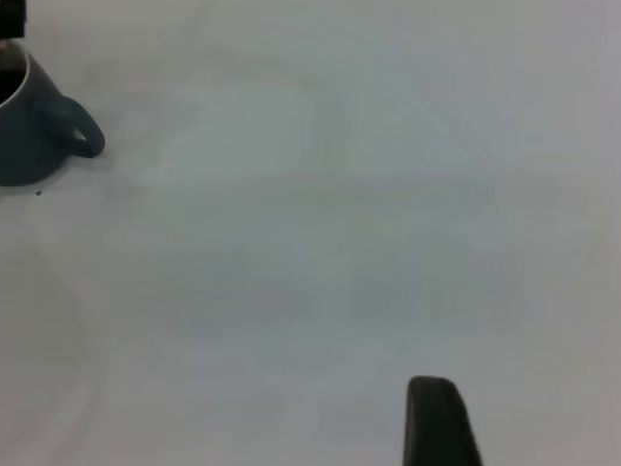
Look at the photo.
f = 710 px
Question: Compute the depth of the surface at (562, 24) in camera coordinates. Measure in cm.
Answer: 62.4 cm

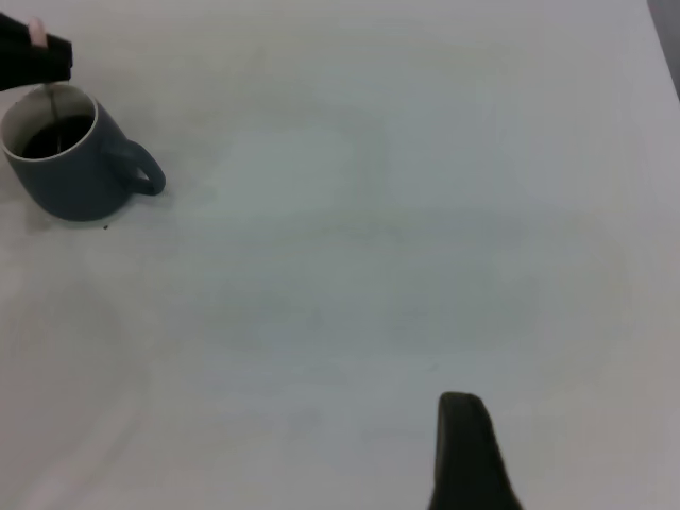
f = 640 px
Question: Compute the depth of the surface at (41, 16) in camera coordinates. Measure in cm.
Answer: 68.7 cm

